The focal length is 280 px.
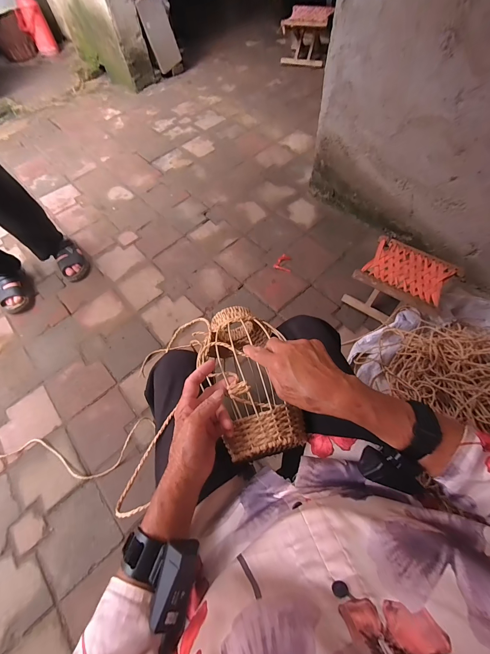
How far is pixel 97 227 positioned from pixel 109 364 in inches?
30.61

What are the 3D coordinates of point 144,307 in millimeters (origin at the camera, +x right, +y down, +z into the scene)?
(-417, -80, 1152)

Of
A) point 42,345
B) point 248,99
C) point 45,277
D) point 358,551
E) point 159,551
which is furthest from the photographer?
point 248,99

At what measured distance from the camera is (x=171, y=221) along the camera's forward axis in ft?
4.601

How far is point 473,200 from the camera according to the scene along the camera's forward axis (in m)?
0.935

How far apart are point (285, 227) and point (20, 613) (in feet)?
5.138

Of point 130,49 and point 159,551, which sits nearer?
point 159,551

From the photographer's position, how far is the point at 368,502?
0.292 meters

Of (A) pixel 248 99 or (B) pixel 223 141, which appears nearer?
(B) pixel 223 141

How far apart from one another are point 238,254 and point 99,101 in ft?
6.277

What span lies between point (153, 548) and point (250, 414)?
0.184 metres

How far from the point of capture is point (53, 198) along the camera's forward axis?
152.3cm

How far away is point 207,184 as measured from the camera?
1514 mm

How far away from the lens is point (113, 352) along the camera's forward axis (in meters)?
1.061

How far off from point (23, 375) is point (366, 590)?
49.20 inches

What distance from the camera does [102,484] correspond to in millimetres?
841

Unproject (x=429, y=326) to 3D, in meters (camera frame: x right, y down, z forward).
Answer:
(0.627, -0.003, 0.941)

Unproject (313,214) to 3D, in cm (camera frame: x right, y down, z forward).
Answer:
(33.4, -54.7, 135.2)

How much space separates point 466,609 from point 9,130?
9.718 feet

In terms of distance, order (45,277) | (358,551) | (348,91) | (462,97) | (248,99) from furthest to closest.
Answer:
(248,99) > (45,277) > (348,91) > (462,97) > (358,551)

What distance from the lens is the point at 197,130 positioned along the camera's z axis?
1.775 m

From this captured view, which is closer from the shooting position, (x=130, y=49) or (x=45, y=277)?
(x=45, y=277)

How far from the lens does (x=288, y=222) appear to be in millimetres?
1349
